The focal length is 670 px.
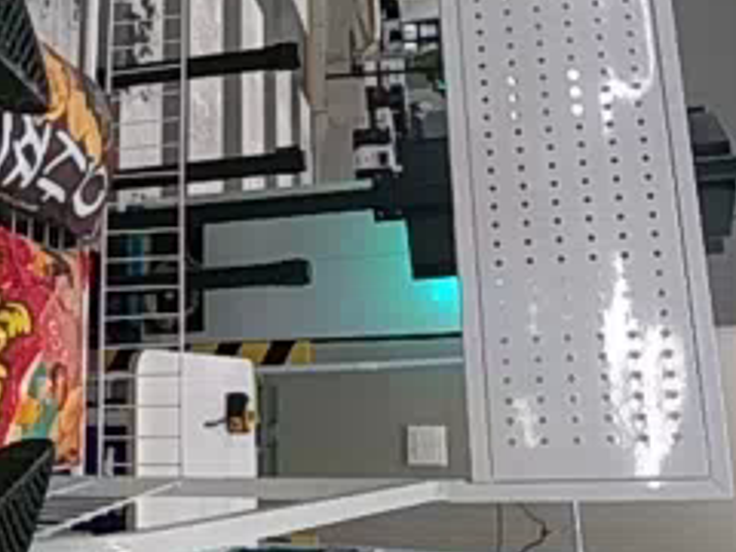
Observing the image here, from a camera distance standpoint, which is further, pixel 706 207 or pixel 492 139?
pixel 706 207

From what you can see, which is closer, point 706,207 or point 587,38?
point 587,38

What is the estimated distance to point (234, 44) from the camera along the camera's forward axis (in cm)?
431.1

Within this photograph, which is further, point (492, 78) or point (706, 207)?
point (706, 207)

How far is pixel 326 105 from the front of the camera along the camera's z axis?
7620 millimetres

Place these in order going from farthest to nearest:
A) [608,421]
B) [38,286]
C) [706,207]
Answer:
1. [706,207]
2. [608,421]
3. [38,286]

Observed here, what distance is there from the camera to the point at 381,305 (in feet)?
7.445

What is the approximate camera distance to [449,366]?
2.183 m

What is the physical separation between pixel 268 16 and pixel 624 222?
5209 mm

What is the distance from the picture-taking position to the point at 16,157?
1.405ft

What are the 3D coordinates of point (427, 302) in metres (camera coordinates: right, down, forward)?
(0.194, 0.087, 2.255)

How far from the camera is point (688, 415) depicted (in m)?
0.530

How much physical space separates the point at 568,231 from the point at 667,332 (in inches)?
4.28

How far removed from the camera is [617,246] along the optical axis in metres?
0.556

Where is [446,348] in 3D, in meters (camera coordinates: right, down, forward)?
(0.253, 0.238, 2.238)

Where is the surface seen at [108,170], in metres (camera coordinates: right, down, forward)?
(-0.223, -0.091, 0.554)

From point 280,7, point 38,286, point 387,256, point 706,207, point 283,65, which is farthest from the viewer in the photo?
point 280,7

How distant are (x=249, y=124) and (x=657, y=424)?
4418 mm

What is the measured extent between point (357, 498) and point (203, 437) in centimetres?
82.6

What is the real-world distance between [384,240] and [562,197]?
5.752 feet

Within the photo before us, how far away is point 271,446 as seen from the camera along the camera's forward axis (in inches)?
85.27

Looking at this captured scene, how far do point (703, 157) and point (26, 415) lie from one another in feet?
4.726

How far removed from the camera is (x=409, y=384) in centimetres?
219.1
